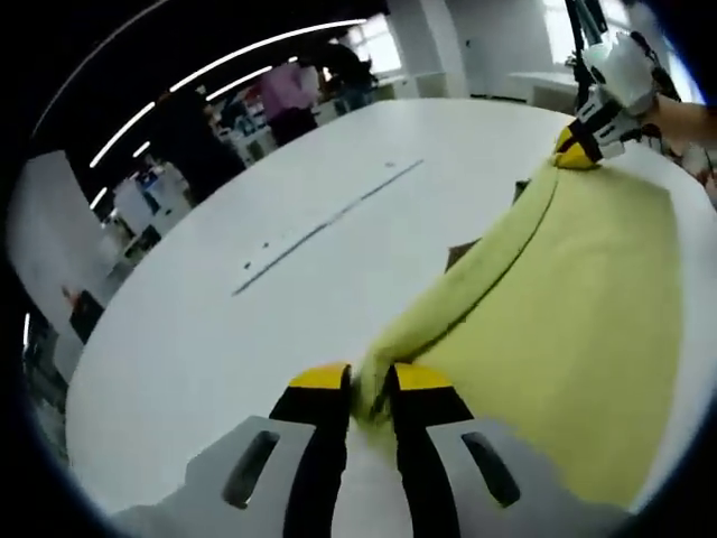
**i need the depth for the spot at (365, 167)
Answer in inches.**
13.4 in

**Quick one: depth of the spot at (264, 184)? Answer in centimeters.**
45.9 cm

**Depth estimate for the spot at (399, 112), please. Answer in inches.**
22.4 in

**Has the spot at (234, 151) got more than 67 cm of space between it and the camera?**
yes

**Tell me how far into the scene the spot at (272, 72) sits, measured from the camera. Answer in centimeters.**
128.1 cm

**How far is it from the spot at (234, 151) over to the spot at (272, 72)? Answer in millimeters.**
720 mm

